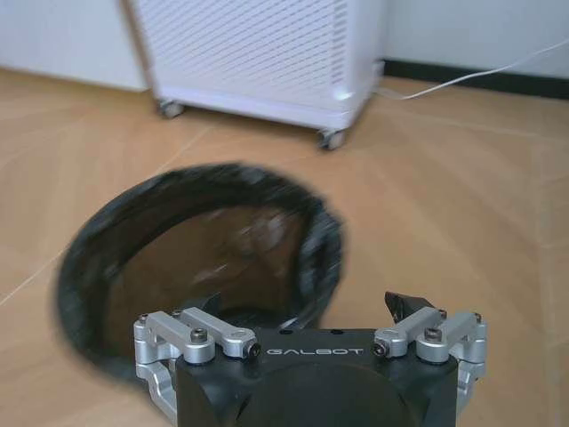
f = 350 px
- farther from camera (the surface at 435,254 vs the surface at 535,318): the surface at 435,254
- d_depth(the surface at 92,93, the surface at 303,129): 23.2 centimetres
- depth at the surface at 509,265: 59.1 centimetres
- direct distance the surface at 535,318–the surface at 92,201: 85.5 centimetres
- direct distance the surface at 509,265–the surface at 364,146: 42.2 centimetres
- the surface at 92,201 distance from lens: 76.7 centimetres
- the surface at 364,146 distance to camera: 86.8 centimetres
